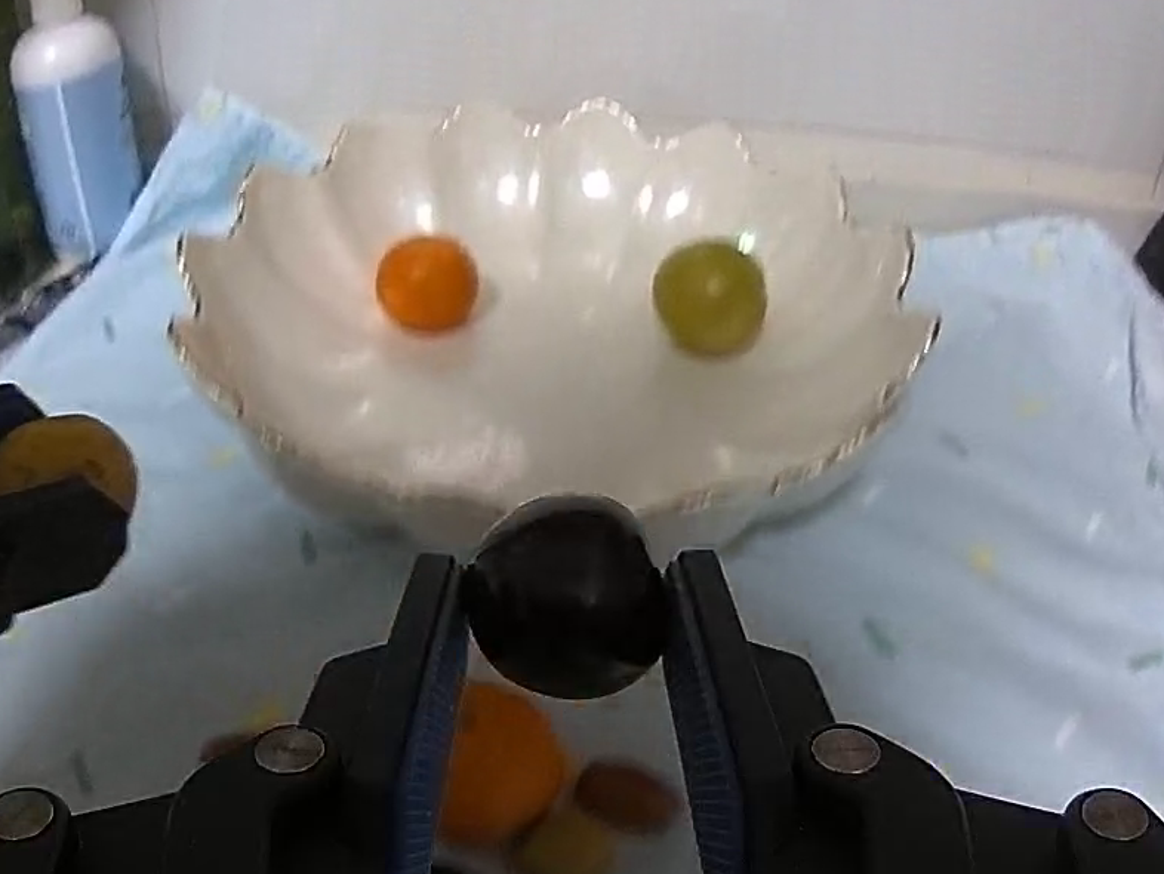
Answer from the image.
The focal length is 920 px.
the green fruit at (708, 298) width across ... 48mm
the bowl range from camera ... 360mm
object width the small orange fruit at (427, 283) ... 45mm
depth to the blue pump bottle ... 395mm
far object the small orange fruit at (427, 283) vs the dark plum ... the small orange fruit
farther one between the yellowish fruit at (570, 849) and the green fruit at (708, 298) ... the green fruit
